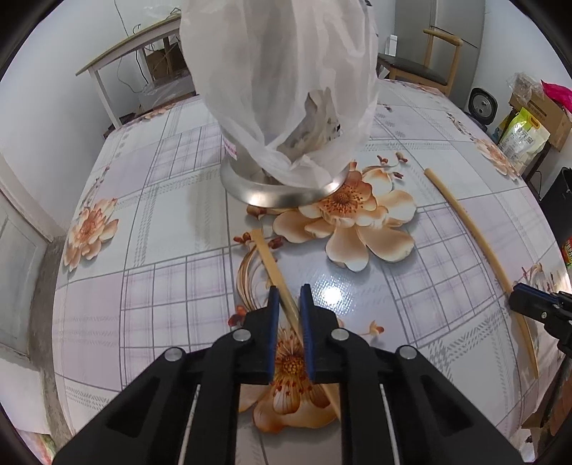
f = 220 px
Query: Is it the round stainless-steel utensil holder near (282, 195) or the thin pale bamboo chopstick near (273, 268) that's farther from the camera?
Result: The round stainless-steel utensil holder.
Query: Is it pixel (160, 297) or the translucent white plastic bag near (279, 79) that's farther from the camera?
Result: Pixel (160, 297).
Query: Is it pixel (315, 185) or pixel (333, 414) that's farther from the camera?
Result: Pixel (315, 185).
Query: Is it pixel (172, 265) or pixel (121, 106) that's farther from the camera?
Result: Pixel (121, 106).
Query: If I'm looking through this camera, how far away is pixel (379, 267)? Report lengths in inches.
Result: 5.4 inches.
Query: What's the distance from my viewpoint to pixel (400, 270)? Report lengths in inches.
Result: 5.3 inches.
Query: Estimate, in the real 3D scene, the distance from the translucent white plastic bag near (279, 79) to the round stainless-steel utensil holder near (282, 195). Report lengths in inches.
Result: 3.6 inches.
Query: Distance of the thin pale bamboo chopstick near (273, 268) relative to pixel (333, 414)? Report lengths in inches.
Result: 3.9 inches.
